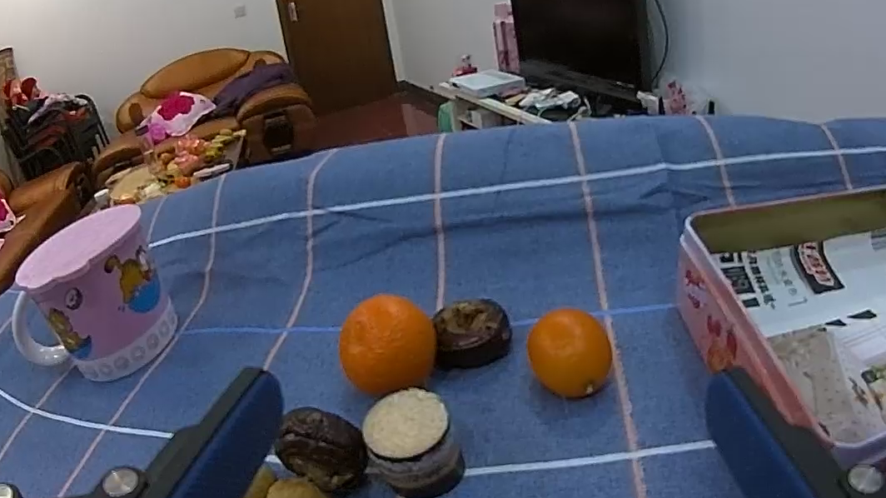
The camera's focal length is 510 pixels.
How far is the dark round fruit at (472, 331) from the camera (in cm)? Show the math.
Real size: about 3.3 cm
Edges: (470, 299), (476, 367)
Apparent size = sqrt((476 - 470)^2 + (367 - 299)^2) = 68 px
Depth = focal length * real size / apparent size = 510 * 3.3 / 68 = 24.8 cm
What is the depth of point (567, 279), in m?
0.283
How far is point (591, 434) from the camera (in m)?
0.192
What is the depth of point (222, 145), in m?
2.000
